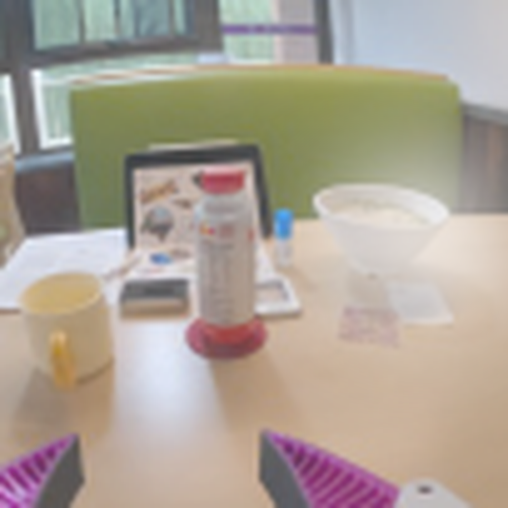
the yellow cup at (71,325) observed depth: 37 centimetres.
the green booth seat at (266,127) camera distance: 125 centimetres.
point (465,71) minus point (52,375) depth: 105 centimetres.
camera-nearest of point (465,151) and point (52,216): Point (465,151).
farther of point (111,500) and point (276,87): Point (276,87).
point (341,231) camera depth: 57 centimetres.
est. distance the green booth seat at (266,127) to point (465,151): 70 centimetres.
